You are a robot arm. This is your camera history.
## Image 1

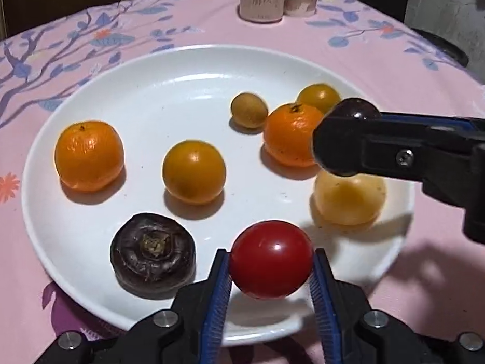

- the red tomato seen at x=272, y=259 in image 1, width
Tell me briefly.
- Close to 30 millimeters.
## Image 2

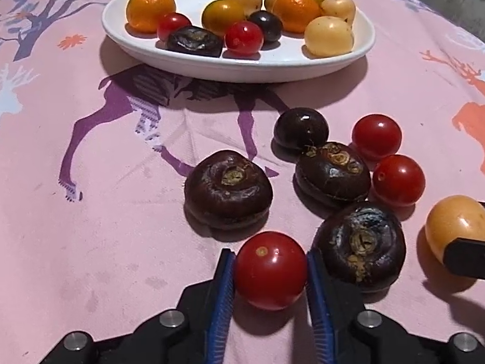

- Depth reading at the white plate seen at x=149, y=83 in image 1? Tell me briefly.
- Around 261 millimeters.
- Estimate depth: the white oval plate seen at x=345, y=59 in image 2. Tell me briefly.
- Estimated at 212 millimeters.
